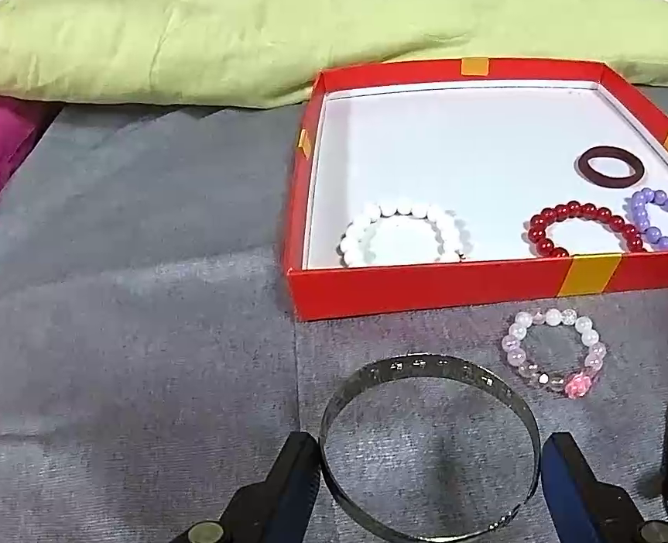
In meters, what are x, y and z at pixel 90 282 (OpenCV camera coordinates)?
(-0.152, 0.003, 0.267)

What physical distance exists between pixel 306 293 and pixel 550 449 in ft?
0.421

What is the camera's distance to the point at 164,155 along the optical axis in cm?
37.1

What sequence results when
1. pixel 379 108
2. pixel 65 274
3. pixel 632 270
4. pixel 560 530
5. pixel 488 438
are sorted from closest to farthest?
pixel 560 530 < pixel 488 438 < pixel 632 270 < pixel 65 274 < pixel 379 108

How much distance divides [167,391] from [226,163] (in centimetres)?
19.5

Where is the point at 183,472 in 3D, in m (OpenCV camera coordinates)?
(-0.063, 0.077, 0.171)

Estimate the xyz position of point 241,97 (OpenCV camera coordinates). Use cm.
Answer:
(-8.7, -15.7, 40.5)

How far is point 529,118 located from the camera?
33.6 cm

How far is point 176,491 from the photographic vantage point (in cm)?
16.6

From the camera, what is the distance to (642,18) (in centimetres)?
38.5

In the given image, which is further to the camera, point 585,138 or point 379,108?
point 379,108

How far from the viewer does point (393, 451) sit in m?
0.167

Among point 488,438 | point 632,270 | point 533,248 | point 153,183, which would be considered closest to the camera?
point 488,438

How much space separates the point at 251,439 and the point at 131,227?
0.190 m

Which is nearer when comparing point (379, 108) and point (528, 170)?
point (528, 170)

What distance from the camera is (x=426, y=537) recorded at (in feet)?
0.462

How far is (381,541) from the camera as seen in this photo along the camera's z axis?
143mm

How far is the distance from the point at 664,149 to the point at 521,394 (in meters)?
0.247

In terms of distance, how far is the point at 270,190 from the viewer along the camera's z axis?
31.1 centimetres

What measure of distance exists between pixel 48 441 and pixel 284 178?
218mm

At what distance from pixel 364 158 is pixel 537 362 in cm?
18.6

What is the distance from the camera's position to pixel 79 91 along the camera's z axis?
38.0 centimetres

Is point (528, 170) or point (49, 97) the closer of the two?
point (528, 170)
